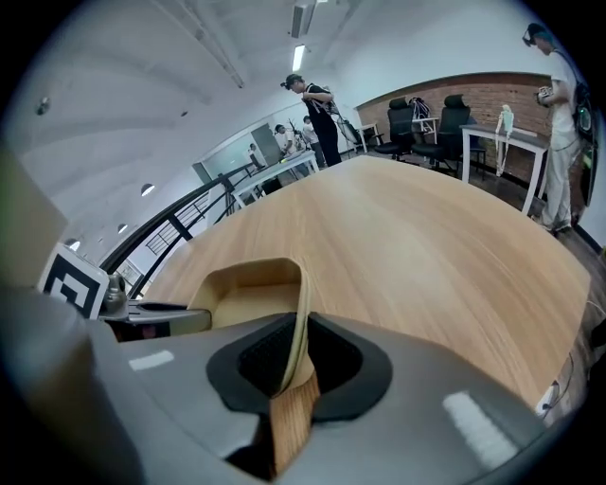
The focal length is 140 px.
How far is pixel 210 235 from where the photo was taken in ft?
1.765

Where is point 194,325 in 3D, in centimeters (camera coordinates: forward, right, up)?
(12.1, -12.1, -9.2)

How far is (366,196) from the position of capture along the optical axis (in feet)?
0.919

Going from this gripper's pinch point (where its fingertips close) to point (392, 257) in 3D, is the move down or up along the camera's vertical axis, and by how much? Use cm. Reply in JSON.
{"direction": "up", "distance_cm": 3.5}

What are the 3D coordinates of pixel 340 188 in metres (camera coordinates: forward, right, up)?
(0.361, 0.097, 0.143)

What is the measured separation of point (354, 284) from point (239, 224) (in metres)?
0.440

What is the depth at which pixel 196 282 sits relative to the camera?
0.298 m

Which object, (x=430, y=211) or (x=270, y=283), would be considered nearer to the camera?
(x=270, y=283)

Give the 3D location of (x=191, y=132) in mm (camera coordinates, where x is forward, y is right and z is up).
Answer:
(3053, -3496, 3430)

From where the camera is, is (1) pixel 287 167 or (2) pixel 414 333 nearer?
(2) pixel 414 333

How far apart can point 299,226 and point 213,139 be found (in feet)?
17.404

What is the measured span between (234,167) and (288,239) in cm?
610.3

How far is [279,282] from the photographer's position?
145 millimetres

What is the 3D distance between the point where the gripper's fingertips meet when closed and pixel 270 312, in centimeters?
4.1

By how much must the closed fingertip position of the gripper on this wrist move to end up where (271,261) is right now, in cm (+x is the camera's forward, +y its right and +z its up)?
(3.2, -2.6, 3.4)

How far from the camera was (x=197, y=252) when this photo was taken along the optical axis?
0.459m

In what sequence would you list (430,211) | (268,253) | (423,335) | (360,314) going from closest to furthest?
1. (423,335)
2. (360,314)
3. (430,211)
4. (268,253)

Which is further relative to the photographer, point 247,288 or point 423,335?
point 247,288

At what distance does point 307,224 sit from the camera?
28.7 centimetres

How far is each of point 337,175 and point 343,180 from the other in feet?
0.223

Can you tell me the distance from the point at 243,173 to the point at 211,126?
6.931ft

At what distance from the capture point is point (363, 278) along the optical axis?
0.502ft

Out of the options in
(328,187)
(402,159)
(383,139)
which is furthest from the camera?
(383,139)

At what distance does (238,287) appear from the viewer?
154 millimetres

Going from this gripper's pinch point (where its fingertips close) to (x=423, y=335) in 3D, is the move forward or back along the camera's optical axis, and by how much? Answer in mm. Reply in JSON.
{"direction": "back", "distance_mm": 21}

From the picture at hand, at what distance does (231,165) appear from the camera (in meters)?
4.815
